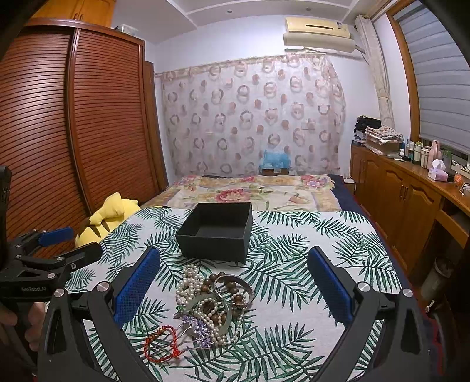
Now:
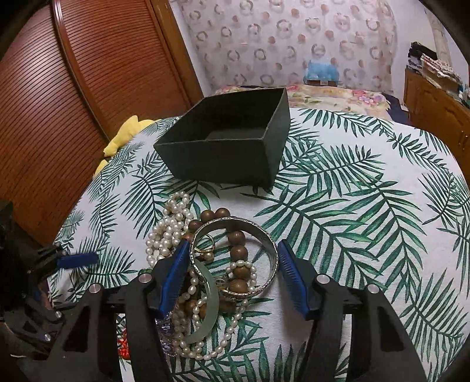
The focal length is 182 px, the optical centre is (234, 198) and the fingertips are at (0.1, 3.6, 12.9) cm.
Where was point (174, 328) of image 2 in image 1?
[210, 328]
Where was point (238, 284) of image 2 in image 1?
[238, 303]
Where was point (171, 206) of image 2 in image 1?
[187, 272]
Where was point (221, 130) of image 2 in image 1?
[208, 226]
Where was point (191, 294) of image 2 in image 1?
[216, 310]
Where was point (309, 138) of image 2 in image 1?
[264, 232]
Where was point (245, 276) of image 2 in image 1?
[240, 299]
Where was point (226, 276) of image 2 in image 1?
[231, 302]
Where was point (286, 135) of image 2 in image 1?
[250, 231]
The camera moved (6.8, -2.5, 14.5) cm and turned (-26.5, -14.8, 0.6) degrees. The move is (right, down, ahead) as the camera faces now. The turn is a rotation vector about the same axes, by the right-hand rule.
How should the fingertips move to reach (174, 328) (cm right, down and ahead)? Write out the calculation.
In image 1: (210, 328)
Lens distortion: too large to triangulate
Depth ≈ 9.6 cm
Right of the camera ≈ -4.1 cm
Down from the camera ≈ 8.9 cm
From the fingertips = (right, down, depth) - fingertips = (-4.1, 8.9, 9.6) - (0.1, 3.6, 12.9) = (-4.2, 5.3, -3.3) cm
Between the fingers? no
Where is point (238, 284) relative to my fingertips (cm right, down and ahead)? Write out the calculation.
In image 1: (238, 303)
Lens distortion: too large to triangulate
Depth ≈ 11.1 cm
Right of the camera ≈ 0.3 cm
Down from the camera ≈ 5.7 cm
From the fingertips = (right, down, depth) - fingertips = (0.3, 5.7, 11.1) - (0.1, 3.6, 12.9) = (0.2, 2.1, -1.8) cm
Between the fingers? maybe
